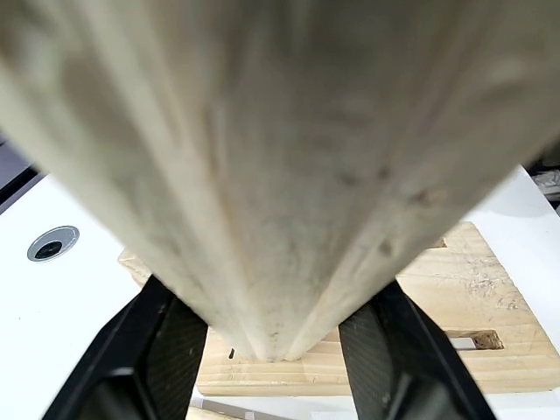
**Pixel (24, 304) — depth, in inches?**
Somewhere near 10.4 inches.

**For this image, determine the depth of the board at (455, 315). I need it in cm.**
Approximately 18.8 centimetres.

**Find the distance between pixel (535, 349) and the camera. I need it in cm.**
16.5 centimetres or so.

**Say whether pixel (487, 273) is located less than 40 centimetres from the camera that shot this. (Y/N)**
Y

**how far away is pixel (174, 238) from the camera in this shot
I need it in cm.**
Somewhere near 5.1 centimetres.

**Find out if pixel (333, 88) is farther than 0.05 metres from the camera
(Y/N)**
N

